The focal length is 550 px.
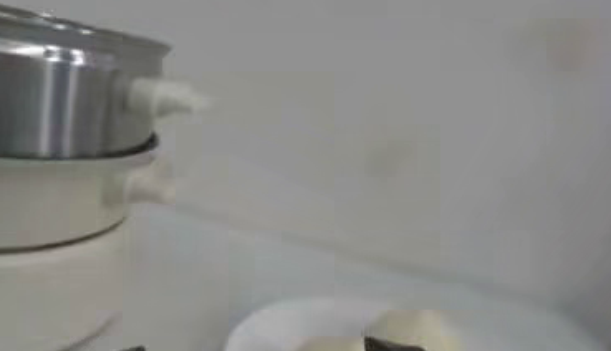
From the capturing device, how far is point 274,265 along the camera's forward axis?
67.5cm

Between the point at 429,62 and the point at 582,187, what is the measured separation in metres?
0.238

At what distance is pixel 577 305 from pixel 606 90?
0.262m

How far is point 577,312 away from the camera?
2.364 feet

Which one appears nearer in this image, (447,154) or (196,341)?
(196,341)

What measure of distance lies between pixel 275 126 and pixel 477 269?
312 millimetres

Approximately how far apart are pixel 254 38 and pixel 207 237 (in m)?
0.257

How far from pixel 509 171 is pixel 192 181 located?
15.45 inches

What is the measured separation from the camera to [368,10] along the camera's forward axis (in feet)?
2.252

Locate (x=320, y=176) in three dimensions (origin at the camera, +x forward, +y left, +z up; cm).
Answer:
(70.5, -1.7, -0.2)

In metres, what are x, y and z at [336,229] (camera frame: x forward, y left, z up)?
(0.711, -0.038, -0.070)

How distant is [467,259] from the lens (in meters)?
0.713

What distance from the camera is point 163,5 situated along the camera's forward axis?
2.301ft

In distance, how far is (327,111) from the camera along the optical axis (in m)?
0.698

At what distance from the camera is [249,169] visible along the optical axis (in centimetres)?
70.6

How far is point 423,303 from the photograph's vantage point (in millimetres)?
676

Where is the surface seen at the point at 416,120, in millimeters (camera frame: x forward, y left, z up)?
(696, -132, 66)

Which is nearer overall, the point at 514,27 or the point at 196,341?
the point at 196,341

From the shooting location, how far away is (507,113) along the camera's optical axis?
0.694 meters

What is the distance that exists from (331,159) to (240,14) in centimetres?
21.5

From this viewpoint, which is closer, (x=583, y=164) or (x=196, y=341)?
(x=196, y=341)
